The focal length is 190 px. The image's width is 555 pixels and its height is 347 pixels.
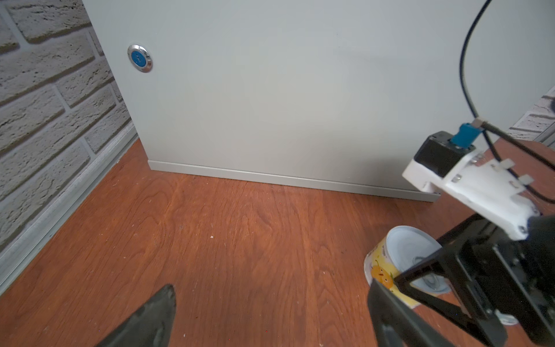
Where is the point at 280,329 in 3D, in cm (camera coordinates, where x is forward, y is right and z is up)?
(21.8, 0.9, -15.5)

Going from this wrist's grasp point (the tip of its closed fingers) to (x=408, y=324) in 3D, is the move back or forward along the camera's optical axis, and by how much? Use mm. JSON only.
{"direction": "back", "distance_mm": 27}

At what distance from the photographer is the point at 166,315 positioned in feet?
0.28

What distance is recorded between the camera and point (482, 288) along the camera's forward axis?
5.74 inches

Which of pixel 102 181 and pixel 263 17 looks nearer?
pixel 263 17

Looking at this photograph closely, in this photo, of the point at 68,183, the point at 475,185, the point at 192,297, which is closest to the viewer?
the point at 475,185

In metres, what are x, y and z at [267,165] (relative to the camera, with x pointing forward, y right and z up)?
(0.335, -0.008, 0.024)

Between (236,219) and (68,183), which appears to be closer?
(236,219)

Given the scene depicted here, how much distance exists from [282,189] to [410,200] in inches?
9.68

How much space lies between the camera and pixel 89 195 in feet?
1.00

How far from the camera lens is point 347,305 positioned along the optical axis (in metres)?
0.24

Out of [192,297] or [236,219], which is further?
[236,219]

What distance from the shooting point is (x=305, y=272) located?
26.2 centimetres

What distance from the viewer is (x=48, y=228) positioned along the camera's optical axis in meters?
0.32

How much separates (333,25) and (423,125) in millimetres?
179

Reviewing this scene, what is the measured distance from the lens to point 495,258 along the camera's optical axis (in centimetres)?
13.7

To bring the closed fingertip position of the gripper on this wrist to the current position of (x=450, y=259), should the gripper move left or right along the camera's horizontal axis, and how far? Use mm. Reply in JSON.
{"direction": "right", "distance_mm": 141}

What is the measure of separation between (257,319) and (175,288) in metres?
0.10

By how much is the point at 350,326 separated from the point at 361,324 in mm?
14

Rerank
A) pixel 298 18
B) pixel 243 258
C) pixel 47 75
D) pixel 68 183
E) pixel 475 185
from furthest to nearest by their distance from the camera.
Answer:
pixel 68 183
pixel 47 75
pixel 243 258
pixel 298 18
pixel 475 185

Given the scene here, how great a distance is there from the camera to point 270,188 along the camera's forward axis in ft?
1.16

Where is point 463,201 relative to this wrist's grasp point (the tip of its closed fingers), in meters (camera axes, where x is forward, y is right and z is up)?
(0.069, 0.161, 0.035)

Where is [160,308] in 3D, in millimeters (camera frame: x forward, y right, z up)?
(80, -46, -49)

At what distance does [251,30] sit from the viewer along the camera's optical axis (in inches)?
8.10

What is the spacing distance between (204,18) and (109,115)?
1.205 ft

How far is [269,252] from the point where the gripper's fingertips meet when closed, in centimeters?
18.7

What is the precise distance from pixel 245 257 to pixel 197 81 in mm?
223
